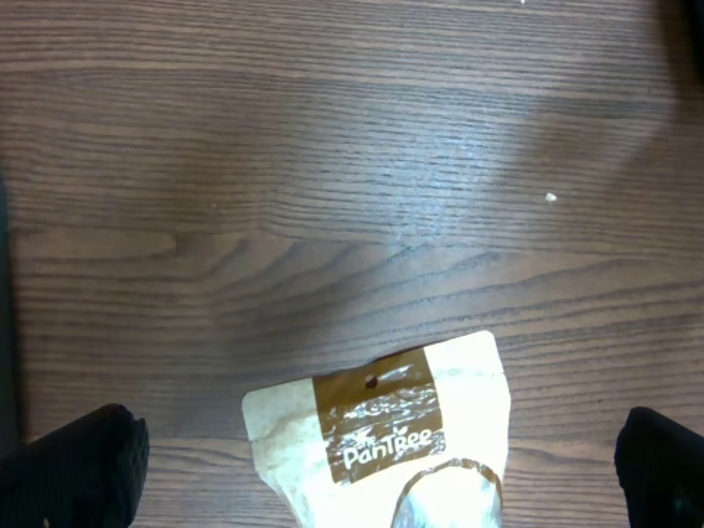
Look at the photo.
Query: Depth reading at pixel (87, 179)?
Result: I'd estimate 263 millimetres.
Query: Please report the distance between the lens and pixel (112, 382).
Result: About 279 millimetres.
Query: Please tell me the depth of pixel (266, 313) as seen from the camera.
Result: About 278 millimetres from the camera.
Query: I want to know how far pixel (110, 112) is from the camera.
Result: I'd estimate 259 millimetres.
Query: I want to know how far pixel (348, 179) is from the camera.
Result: The camera is 271 millimetres from pixel (348, 179).
